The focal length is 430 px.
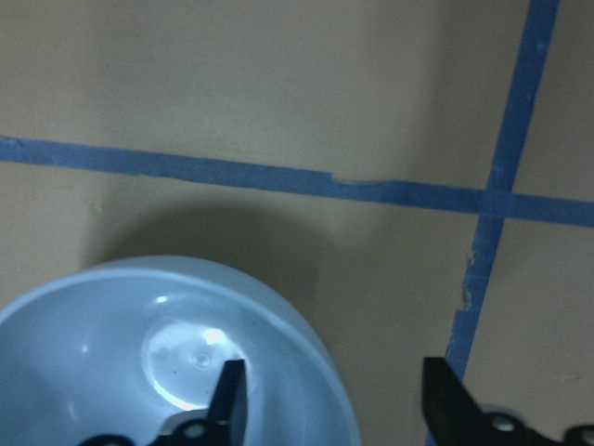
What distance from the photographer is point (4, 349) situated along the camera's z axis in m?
0.144

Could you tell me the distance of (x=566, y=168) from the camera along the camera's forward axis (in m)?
0.161

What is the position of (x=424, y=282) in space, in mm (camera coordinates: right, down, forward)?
(52, 24, 177)

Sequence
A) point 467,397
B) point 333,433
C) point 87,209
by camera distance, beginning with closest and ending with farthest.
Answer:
point 467,397, point 333,433, point 87,209

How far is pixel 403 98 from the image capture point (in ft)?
0.515

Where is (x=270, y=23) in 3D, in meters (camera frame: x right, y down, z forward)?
(-0.010, -0.071, 0.153)

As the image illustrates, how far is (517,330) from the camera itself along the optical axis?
18.1 cm

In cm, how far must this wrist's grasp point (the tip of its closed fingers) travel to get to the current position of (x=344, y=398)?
2.9

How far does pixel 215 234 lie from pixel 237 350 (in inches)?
2.03

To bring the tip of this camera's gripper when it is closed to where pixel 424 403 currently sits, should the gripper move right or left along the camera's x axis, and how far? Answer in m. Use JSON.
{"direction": "right", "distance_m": 0.032}

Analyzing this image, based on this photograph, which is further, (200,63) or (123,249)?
(123,249)

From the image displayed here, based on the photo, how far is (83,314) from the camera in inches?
6.43

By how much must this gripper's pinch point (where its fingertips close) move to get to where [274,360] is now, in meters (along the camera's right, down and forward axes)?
(-0.023, -0.001, 0.021)

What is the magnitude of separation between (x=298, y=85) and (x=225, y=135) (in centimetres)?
3.3

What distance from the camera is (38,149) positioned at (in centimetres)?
17.1

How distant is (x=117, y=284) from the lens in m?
0.162

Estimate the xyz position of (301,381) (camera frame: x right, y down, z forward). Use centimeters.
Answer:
(0.1, 6.3, 17.4)

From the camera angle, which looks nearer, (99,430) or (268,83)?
(268,83)

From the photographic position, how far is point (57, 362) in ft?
0.558

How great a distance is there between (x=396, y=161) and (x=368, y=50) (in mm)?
41

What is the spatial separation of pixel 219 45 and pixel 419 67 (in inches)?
2.84

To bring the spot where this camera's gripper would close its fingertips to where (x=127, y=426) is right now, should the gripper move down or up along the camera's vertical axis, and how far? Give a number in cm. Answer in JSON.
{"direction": "down", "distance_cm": 3.3}

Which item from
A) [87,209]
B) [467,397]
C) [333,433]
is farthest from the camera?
[87,209]

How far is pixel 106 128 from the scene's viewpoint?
0.167 meters

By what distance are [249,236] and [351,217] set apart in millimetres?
42

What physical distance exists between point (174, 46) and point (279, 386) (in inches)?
5.54

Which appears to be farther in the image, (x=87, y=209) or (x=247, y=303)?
(x=87, y=209)
